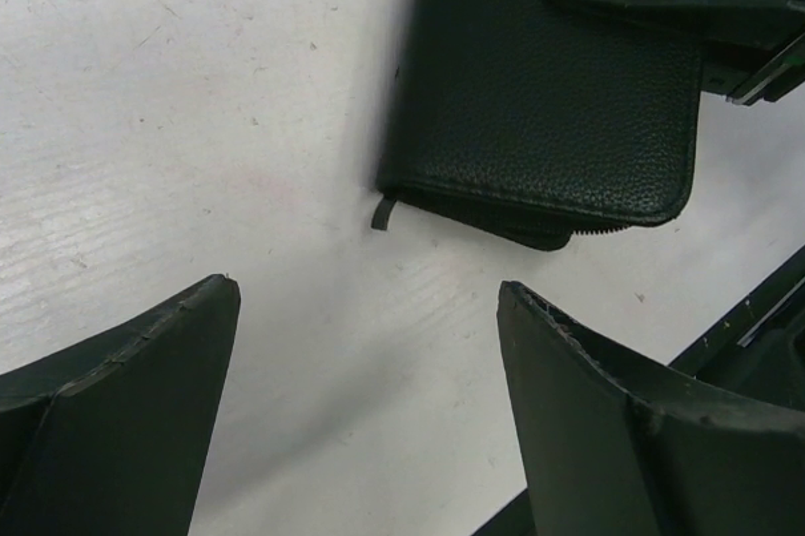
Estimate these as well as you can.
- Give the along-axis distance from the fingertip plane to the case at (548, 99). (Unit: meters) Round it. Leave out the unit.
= 0.08
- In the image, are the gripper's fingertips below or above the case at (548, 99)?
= below
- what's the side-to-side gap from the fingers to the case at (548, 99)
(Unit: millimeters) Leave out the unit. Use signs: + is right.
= 63
